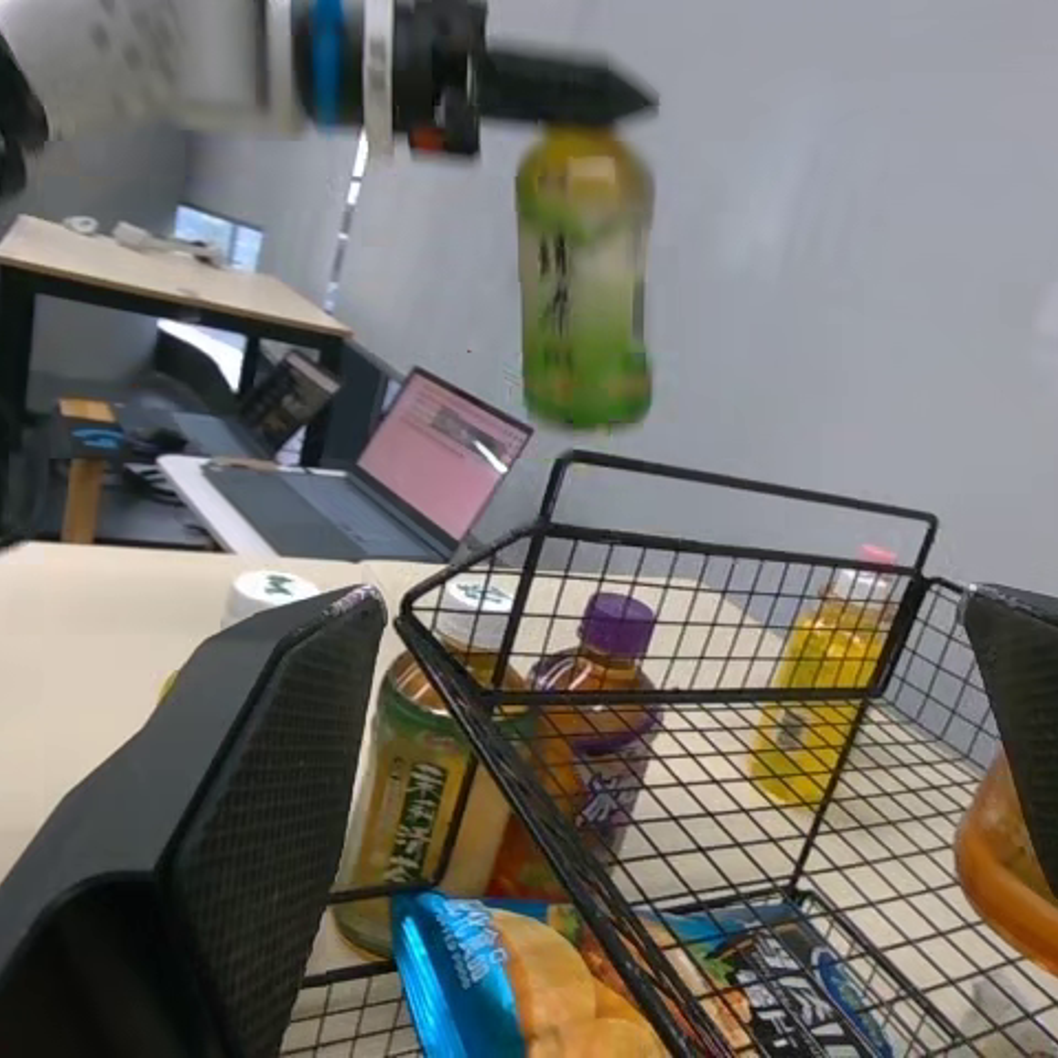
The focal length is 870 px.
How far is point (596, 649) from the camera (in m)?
0.363
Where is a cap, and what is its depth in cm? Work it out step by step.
Location: (620, 627)
Endpoints: (585, 613), (651, 637)
Apparent size = √((651 − 585)² + (637 − 613)²) = 70 px
Real size ≈ 3.1 cm
Depth = focal length × real size / apparent size = 870 × 3.1 / 70 = 38.5 cm
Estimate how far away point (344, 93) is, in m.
0.310
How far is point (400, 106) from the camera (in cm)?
31.2
